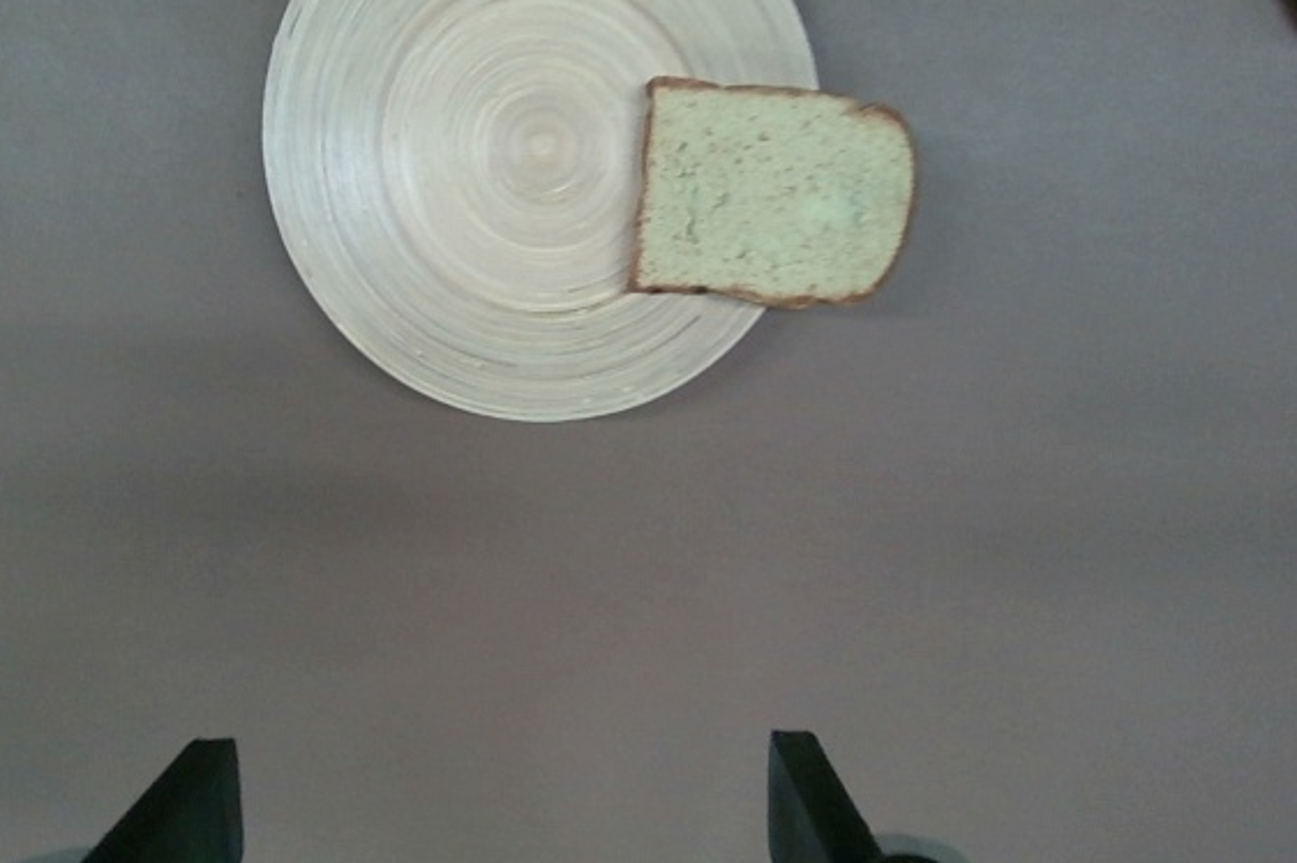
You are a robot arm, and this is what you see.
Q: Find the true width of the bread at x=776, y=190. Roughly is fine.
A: 6 inches
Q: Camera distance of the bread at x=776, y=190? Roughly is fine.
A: 18 inches
